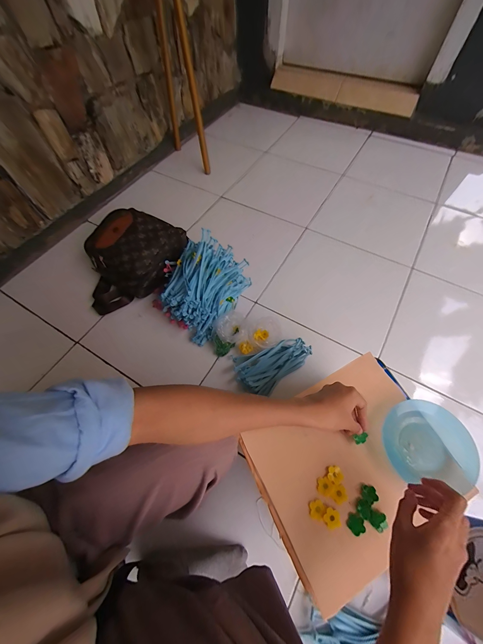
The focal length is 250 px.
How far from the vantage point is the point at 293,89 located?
127.6cm

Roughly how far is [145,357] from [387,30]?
1598 millimetres

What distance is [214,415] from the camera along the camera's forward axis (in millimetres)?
285

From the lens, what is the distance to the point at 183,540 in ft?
1.738

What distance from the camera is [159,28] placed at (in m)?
0.829

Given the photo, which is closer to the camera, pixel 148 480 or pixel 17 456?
pixel 17 456

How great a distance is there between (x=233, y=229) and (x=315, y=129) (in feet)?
2.352

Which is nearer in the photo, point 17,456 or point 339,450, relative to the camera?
point 17,456

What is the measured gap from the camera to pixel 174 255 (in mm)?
817

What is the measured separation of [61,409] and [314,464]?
13.57 inches

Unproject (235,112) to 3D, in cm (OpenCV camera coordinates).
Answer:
(-2.9, -109.5, 131.8)

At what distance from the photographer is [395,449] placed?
384 mm

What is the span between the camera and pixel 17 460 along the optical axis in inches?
6.98

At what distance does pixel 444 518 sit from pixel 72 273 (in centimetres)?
112.6

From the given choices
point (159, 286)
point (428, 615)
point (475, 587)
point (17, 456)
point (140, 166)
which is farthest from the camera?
point (140, 166)

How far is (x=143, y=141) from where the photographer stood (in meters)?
1.017

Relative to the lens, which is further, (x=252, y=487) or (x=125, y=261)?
(x=125, y=261)

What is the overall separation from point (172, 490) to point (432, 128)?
1.662m

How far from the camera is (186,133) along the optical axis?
1166mm

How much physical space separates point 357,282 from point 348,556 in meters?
0.834

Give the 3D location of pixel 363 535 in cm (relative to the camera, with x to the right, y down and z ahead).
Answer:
(16.5, 28.7, 33.8)

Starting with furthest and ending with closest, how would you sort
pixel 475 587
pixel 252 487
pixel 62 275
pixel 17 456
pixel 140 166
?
pixel 140 166, pixel 62 275, pixel 252 487, pixel 475 587, pixel 17 456

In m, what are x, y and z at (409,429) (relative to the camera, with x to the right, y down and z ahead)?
(0.265, 0.169, 0.397)
